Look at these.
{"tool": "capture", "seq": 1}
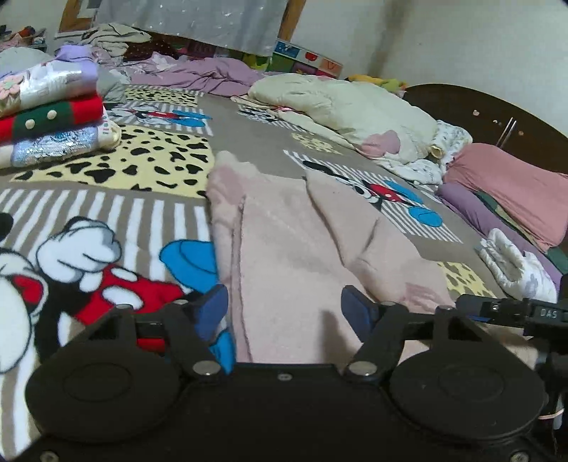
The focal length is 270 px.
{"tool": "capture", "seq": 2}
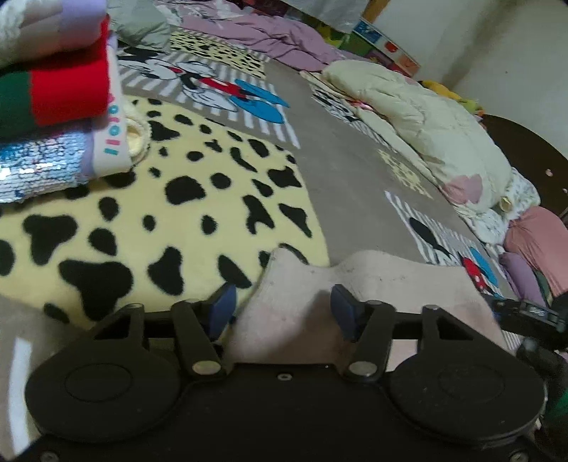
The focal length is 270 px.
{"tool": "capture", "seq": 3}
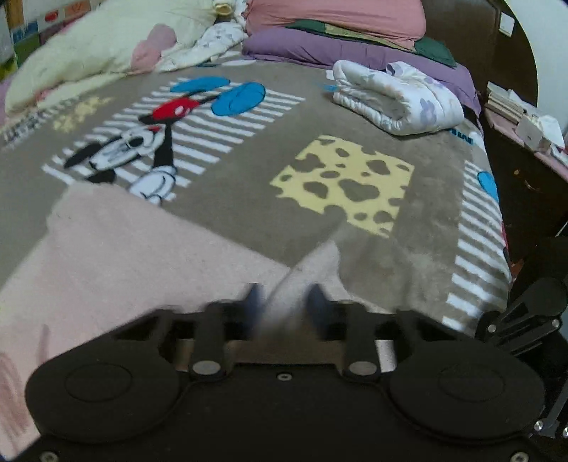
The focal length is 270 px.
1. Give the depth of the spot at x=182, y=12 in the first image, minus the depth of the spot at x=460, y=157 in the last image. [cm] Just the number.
68.4
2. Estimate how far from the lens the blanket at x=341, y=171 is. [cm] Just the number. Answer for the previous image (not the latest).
36.4
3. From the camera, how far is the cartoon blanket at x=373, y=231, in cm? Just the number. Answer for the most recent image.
23.4
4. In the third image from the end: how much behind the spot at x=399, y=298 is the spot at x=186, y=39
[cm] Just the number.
94.8
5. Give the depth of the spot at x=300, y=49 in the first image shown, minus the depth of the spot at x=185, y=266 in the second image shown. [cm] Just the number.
127.4
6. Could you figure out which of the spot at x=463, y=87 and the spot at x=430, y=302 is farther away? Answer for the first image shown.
spot at x=463, y=87
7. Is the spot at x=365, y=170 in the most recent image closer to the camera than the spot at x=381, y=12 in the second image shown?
Yes
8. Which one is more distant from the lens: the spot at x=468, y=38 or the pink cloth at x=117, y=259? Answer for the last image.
spot at x=468, y=38
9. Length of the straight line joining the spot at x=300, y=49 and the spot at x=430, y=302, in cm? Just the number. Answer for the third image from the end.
171.6
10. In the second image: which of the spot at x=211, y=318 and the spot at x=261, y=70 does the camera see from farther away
spot at x=261, y=70
